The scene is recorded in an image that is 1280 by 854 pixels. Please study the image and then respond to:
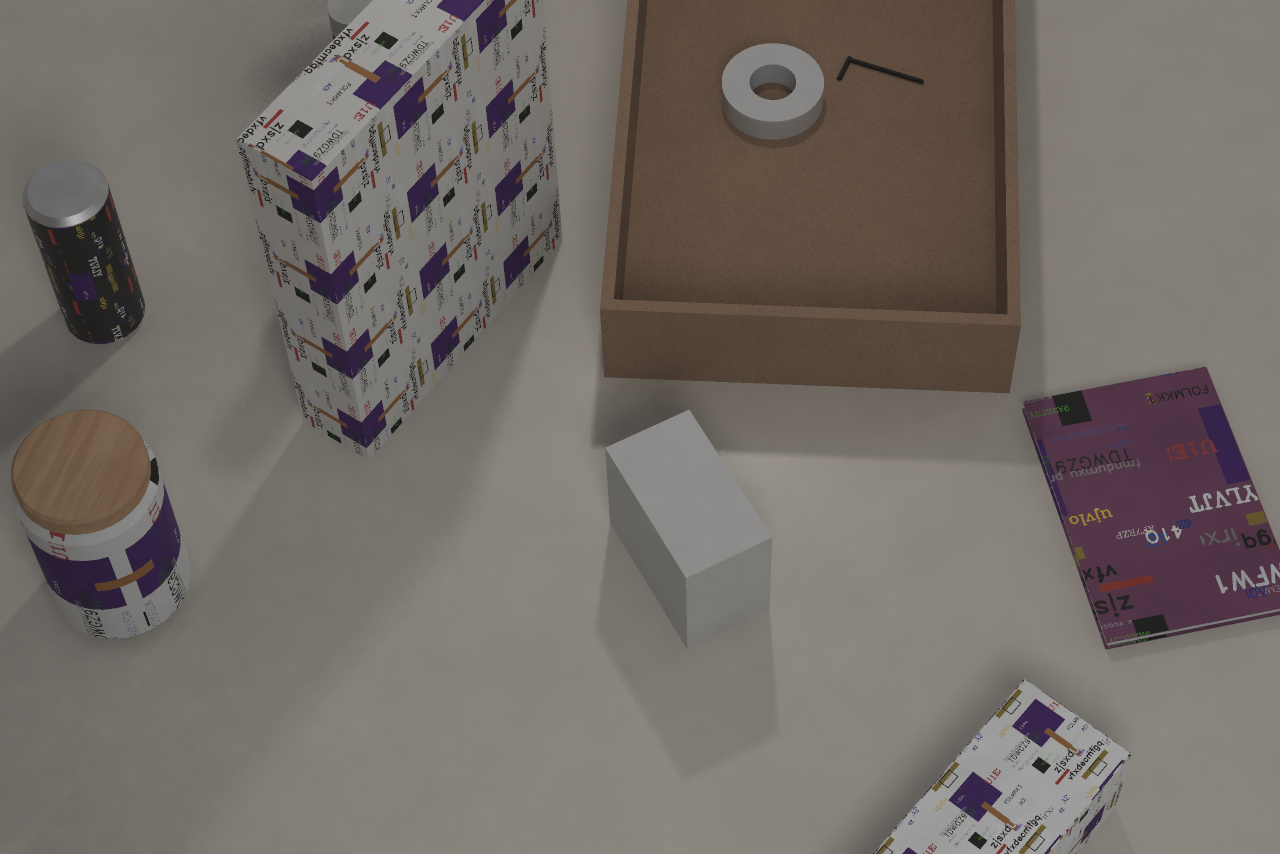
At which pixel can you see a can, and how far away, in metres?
(84, 251), 1.632 metres

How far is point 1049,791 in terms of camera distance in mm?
1451

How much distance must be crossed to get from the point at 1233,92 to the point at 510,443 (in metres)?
0.566

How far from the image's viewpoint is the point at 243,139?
144.4 cm

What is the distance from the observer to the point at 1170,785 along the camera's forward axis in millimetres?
1530

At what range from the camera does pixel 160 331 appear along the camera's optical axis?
172.4 centimetres

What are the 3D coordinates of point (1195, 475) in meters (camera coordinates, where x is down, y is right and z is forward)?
(0.030, 0.345, 1.634)

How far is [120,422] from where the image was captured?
4.992ft

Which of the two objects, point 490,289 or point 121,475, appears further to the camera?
point 490,289

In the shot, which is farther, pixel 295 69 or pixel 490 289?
pixel 295 69

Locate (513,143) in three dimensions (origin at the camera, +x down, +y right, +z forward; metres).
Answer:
(-0.175, -0.078, 1.620)

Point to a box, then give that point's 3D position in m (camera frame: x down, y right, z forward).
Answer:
[403, 201], at (-0.131, -0.138, 1.531)

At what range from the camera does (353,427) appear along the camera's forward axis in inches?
64.60

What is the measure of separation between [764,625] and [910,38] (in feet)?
1.570

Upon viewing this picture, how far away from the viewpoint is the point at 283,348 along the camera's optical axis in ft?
5.624

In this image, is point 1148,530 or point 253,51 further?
point 253,51

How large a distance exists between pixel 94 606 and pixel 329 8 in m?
0.382

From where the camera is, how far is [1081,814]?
4.739 feet

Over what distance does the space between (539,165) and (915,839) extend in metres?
0.502
